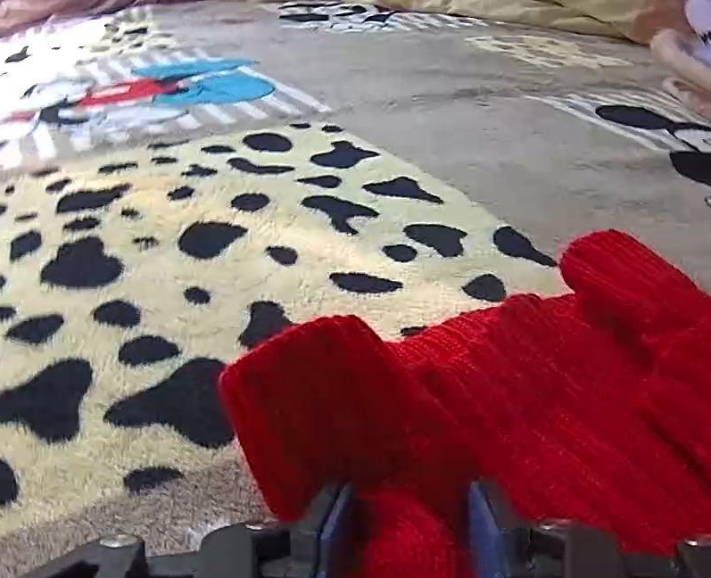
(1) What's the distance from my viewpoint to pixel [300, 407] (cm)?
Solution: Around 15.4 cm.
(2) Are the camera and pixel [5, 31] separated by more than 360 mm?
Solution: yes
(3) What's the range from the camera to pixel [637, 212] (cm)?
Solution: The depth is 33.0 cm.
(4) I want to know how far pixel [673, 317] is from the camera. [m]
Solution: The depth is 0.192 m.
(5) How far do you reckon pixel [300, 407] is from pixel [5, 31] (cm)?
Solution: It's about 95.5 cm.
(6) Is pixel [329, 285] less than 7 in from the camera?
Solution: no
